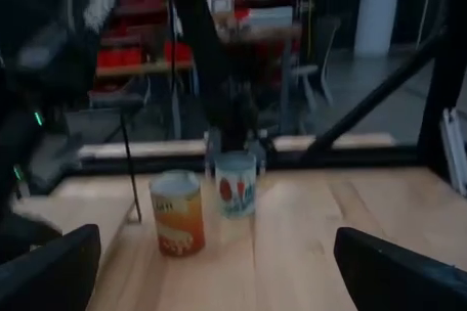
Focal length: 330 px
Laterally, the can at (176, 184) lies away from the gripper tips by 3.6 centimeters left.
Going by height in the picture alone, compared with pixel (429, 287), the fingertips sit higher.
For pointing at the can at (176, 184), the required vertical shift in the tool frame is down.
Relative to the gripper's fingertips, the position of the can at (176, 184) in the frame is higher.
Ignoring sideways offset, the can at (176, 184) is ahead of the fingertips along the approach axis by 30.9 centimeters.
